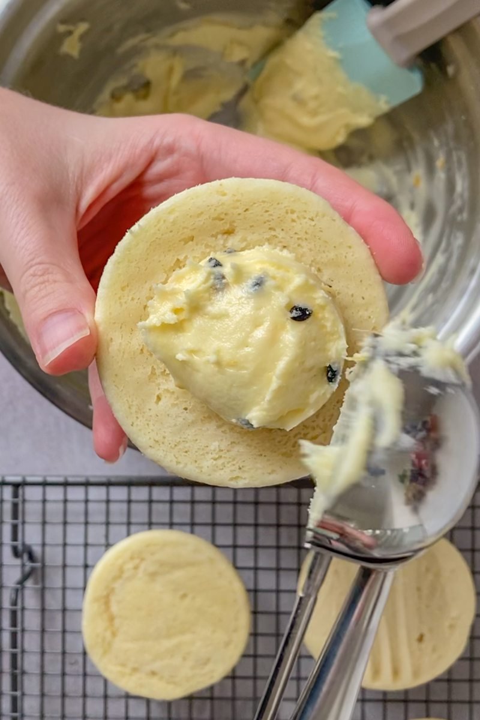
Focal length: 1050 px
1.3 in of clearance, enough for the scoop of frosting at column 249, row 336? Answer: no
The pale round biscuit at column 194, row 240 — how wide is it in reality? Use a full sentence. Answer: The pale round biscuit at column 194, row 240 is approximately 3.0 in in width.
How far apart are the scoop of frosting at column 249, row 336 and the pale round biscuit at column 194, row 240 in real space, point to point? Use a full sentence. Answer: The distance separating the scoop of frosting at column 249, row 336 and the pale round biscuit at column 194, row 240 is roughly 1.2 in.
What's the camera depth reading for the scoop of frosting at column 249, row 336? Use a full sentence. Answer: The image puts the scoop of frosting at column 249, row 336 at a depth of 9.7 in.
